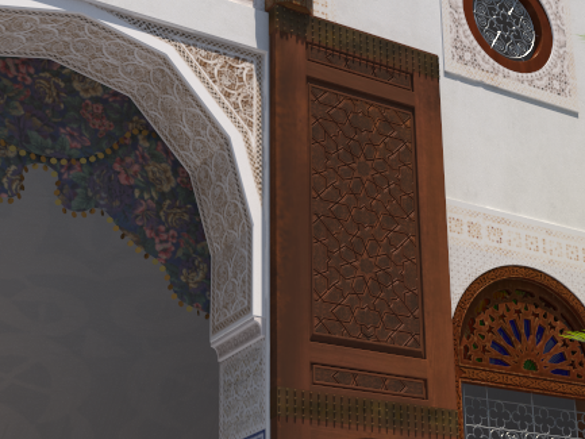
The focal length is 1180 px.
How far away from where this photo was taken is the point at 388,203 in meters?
3.41

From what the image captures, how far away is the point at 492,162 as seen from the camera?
3.77 meters

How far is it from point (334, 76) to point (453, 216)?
0.56 metres

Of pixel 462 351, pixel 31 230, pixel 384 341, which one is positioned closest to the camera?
pixel 384 341

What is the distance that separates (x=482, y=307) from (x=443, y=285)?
237 mm

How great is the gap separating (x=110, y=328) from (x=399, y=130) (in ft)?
7.78

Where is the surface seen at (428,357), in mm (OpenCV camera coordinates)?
(382, 386, 3279)

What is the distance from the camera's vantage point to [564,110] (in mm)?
4024

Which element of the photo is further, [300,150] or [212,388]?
[212,388]

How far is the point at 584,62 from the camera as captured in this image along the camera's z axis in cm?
416

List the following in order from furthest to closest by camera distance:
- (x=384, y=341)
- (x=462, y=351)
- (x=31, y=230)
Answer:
(x=31, y=230) → (x=462, y=351) → (x=384, y=341)

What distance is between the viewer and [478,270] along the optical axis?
11.7 feet

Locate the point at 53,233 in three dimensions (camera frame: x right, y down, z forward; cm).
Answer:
(-109, 7, 549)

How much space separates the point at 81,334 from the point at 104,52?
2311 mm

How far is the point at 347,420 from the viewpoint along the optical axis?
3072 millimetres

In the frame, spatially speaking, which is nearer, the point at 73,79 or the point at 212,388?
the point at 73,79

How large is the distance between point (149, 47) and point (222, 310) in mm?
736

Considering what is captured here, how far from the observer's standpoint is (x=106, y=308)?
5.48 metres

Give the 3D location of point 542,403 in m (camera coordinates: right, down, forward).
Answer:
(1.42, 1.04, 6.59)

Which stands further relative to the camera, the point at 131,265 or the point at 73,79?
the point at 131,265

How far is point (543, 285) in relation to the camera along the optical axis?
3705 mm

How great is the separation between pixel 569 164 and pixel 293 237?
47.7 inches

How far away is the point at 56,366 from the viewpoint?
5.26m
